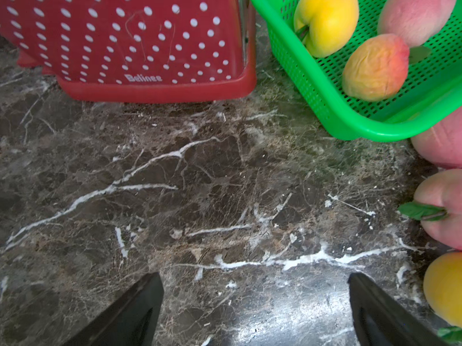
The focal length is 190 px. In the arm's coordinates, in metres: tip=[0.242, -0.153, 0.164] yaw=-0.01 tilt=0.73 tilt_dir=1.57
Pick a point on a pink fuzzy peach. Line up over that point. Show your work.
Pink fuzzy peach: at (415, 19)
Spot straight below the gripper: (254, 247)
Error right in the picture: about 0.202 m
Error up in the picture: about 0.260 m
Picture right, in the arm's axes = (cos(yaw), sin(yaw)) = (cos(-0.01), sin(-0.01)) = (1.000, -0.010)
Picture up, in the arm's axes = (-sin(yaw), cos(yaw)) = (0.010, 1.000)
Move = error right * picture right + error up * picture up = 0.202 * (1.000, -0.010) + 0.260 * (0.010, 1.000) = (0.205, 0.258) m
Target = tip + move = (0.242, -0.153) + (0.205, 0.258) = (0.447, 0.105) m
Distance to move = sqrt(0.205^2 + 0.258^2) = 0.330 m
Lined up before moving (within 0.02 m)? 0.330 >= 0.02, so no
